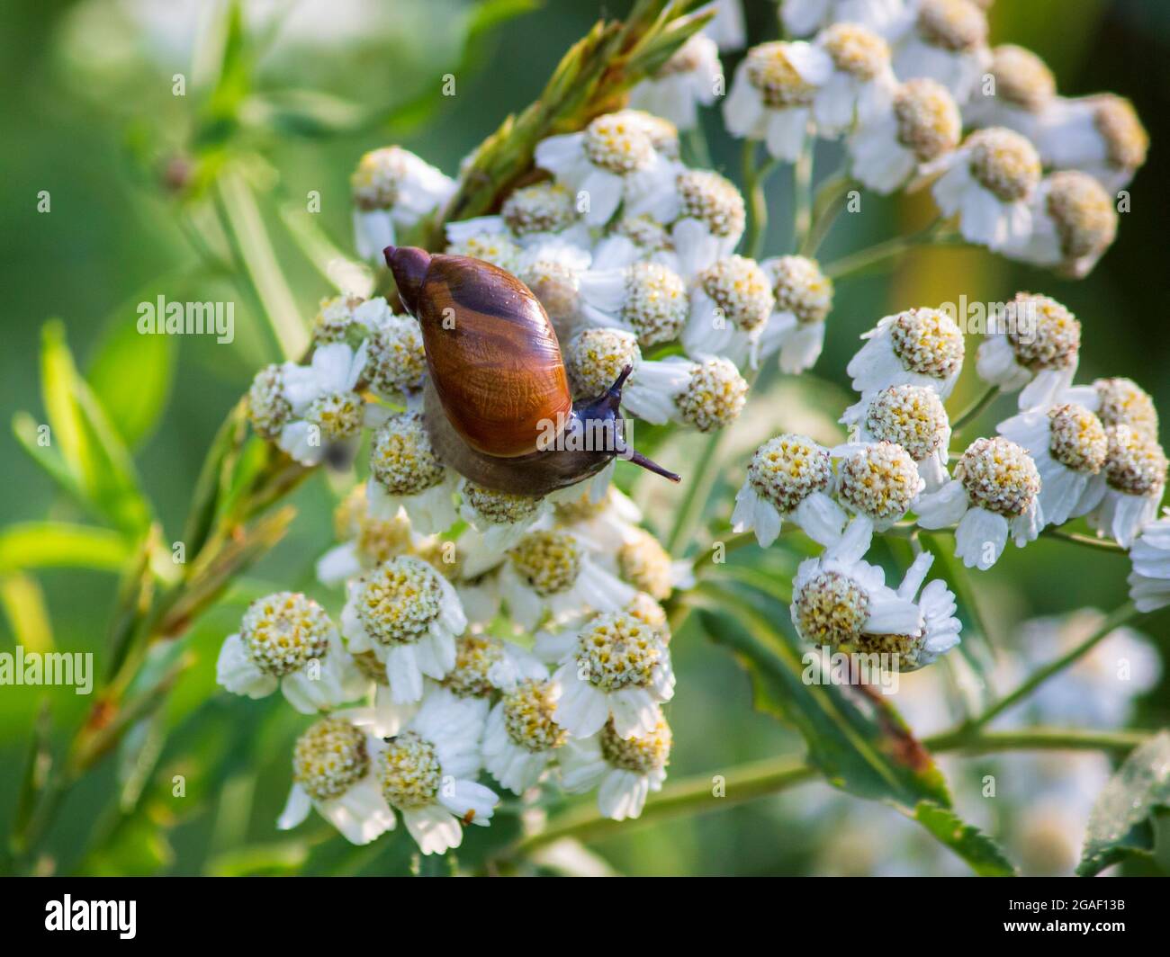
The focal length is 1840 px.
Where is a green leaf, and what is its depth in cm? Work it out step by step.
Location: (823, 711)
Edge pixels: (706, 588), (948, 806)
Span in pixels = √((948 - 706)² + (806 - 588)²) = 326 px
Actual span ≈ 2.2 cm
Depth = focal length × actual span / span in pixels = 1840 × 2.2 / 326 = 12.4 cm
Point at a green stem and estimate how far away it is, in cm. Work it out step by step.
Location: (796, 774)
Edge pixels: (501, 859), (1142, 732)
Span in pixels = √((1142 - 501)² + (859 - 732)²) = 653 px
Actual span ≈ 4.7 cm
Depth = focal length × actual span / span in pixels = 1840 × 4.7 / 653 = 13.2 cm
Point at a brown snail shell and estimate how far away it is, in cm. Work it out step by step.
Location: (499, 380)
Edge pixels: (406, 248), (574, 482)
Span in pixels = √((574 - 406)² + (482 - 248)²) = 288 px
Actual span ≈ 1.7 cm
Depth = focal length × actual span / span in pixels = 1840 × 1.7 / 288 = 10.9 cm
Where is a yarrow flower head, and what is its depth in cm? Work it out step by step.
Location: (436, 773)
Edge pixels: (436, 853), (439, 688)
Span in pixels = √((439 - 436)² + (853 - 688)²) = 165 px
Actual span ≈ 1.0 cm
Depth = focal length × actual span / span in pixels = 1840 × 1.0 / 165 = 11.2 cm
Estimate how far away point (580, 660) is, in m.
0.12
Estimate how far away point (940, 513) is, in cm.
11.5
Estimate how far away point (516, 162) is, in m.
0.12
